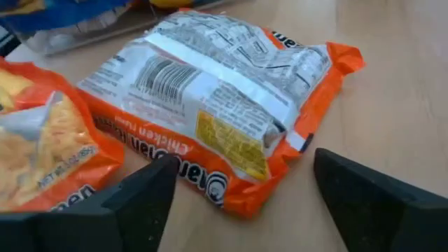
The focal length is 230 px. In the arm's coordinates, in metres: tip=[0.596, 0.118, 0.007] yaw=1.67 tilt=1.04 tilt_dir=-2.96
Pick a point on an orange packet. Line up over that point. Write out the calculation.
Orange packet: at (216, 105)
Going straight down, the gripper lands at: (245, 163)
Error right in the image: about -0.009 m
Error up in the image: about 0.016 m
Image right, in the arm's axes = (cos(yaw), sin(yaw)) = (cos(1.67), sin(1.67)) = (-0.099, 0.995)
Image up, in the arm's axes = (-sin(yaw), cos(yaw)) = (-0.995, -0.099)
Move = error right * image right + error up * image up = -0.009 * (-0.099, 0.995) + 0.016 * (-0.995, -0.099) = (-0.015, -0.011) m
Goal = tip + move = (0.596, 0.118) + (-0.015, -0.011) = (0.581, 0.107) m
Distance to move = sqrt((-0.015)^2 + (-0.011)^2) = 0.019 m
Lined up before moving (within 0.02 m)? 0.019 < 0.02, so yes
